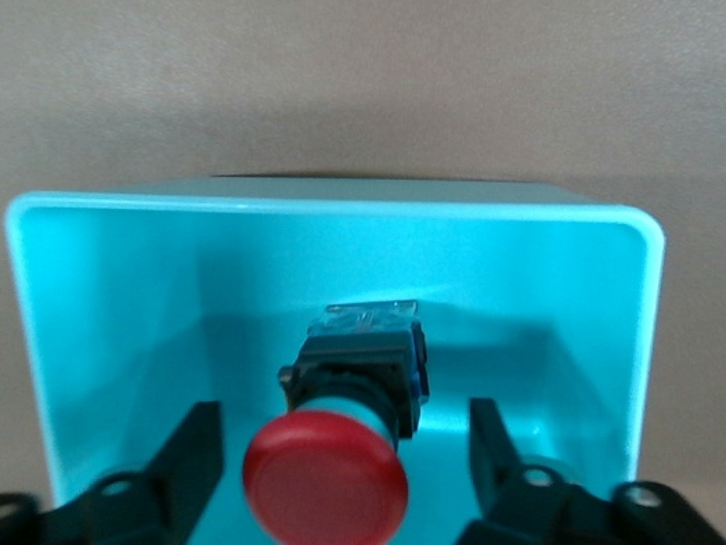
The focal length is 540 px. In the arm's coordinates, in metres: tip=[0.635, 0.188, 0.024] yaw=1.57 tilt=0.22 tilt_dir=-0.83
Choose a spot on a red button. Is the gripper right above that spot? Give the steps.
Red button: at (328, 477)
Spot straight below the gripper: (366, 369)
Offset right in the image ≈ 0.008 m (measured parallel to the ground, though from here the point appears left of the landing spot)
Offset up in the image ≈ 0.020 m (measured parallel to the ground, though from here the point appears below the landing spot)
Image right, in the arm's axes = (cos(yaw), sin(yaw)) = (cos(1.57), sin(1.57)) = (0.001, 1.000)
Image up, in the arm's axes = (-sin(yaw), cos(yaw)) = (-1.000, 0.001)
Move = offset right * image right + offset up * image up = 0.008 * (0.001, 1.000) + 0.020 * (-1.000, 0.001) = (-0.020, 0.008) m
Goal = tip + move = (0.635, 0.188) + (-0.020, 0.008) = (0.615, 0.196) m
Length of the move = sqrt((-0.020)^2 + 0.008^2) = 0.022 m
Lined up (within 0.02 m)? 0.022 >= 0.02, so no
